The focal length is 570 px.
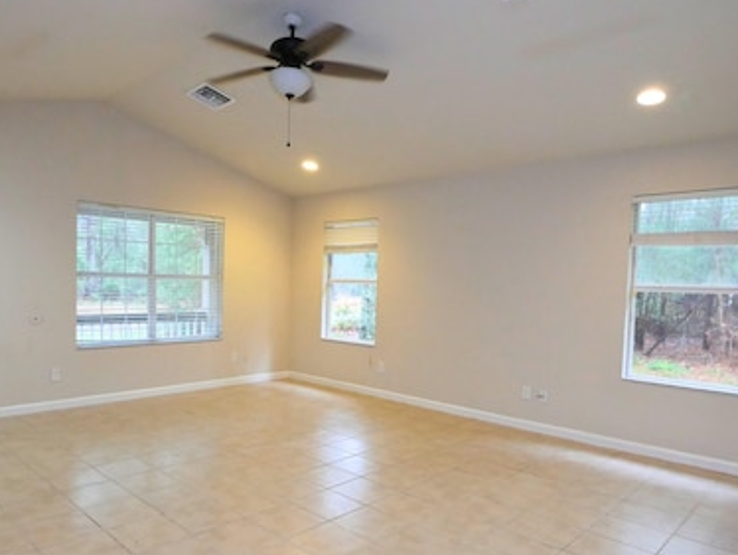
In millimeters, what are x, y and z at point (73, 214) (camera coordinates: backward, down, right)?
(-5259, -618, -2912)

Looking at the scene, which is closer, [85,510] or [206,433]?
[85,510]

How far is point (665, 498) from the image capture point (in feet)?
12.6

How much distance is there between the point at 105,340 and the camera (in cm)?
557

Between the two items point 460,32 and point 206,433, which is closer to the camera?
point 460,32

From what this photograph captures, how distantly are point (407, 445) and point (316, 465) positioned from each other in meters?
0.92

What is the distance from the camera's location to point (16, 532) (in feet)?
8.71

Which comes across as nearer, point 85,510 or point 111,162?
point 85,510

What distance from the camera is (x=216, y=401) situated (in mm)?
5865

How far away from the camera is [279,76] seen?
10.8 feet

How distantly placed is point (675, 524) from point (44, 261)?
5308 millimetres

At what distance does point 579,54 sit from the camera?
369 centimetres

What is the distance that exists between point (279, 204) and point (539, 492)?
4758 mm

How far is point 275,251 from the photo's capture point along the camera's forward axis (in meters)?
7.25

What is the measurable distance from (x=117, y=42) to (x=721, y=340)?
4.81m

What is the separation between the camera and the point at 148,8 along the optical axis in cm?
327

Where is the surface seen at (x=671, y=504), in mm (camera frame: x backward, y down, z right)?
(-3752, 1416, 1832)

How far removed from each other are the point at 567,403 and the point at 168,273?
13.9ft

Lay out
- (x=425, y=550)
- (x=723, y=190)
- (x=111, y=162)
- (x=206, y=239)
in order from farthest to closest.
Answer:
1. (x=206, y=239)
2. (x=111, y=162)
3. (x=723, y=190)
4. (x=425, y=550)

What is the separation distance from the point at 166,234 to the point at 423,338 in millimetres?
3038

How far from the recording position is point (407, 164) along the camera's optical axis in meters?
5.82

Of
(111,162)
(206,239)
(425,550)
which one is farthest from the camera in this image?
(206,239)

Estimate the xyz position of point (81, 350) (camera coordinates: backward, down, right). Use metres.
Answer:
(-5.34, 0.74, -2.91)
